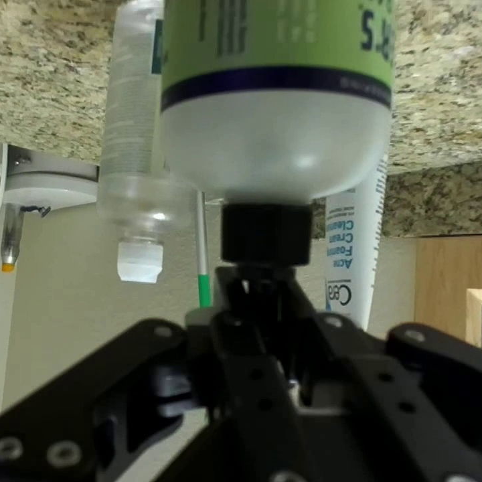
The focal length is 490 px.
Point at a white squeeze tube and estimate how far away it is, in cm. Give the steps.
Location: (355, 205)
Endpoints: (325, 237), (379, 243)
Apparent size = sqrt((379 - 325)^2 + (243 - 237)^2) = 54 px
Real size: about 3.2 cm
Distance from the camera = focal length * real size / apparent size = 490 * 3.2 / 54 = 29.0 cm
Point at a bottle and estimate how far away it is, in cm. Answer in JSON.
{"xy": [278, 64], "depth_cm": 12.0}
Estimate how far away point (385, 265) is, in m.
0.606
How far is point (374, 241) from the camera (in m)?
0.291
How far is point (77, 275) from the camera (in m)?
1.335
